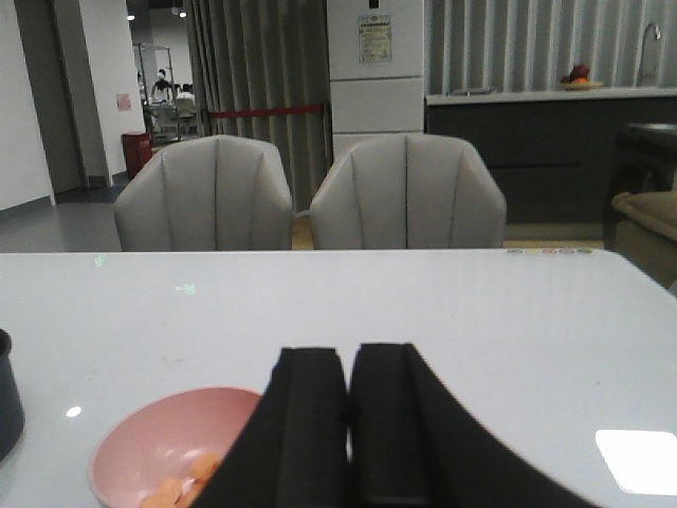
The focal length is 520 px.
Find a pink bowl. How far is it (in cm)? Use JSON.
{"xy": [153, 447], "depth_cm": 41.0}
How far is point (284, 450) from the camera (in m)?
0.085
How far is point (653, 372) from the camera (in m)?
0.525
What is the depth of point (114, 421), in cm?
48.2
